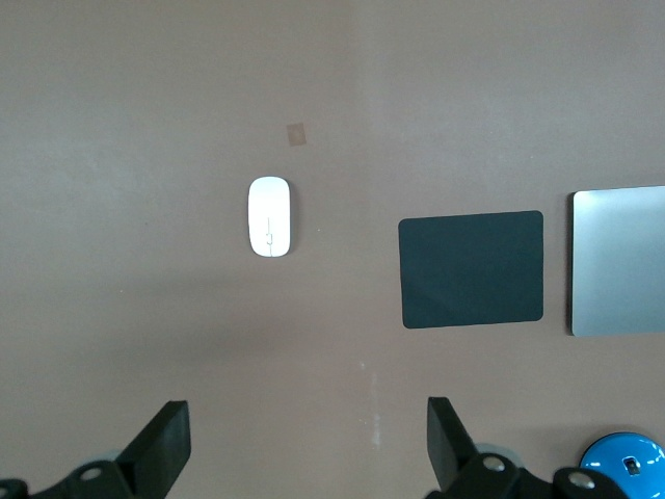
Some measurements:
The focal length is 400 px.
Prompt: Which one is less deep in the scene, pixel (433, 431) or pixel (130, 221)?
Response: It looks like pixel (433, 431) is nearer.

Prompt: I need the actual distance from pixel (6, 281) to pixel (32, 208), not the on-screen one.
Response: Looks like 4.7 inches.

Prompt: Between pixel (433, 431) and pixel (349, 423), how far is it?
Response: About 20.5 inches apart.

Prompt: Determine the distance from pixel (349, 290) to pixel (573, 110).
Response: Roughly 15.7 inches.

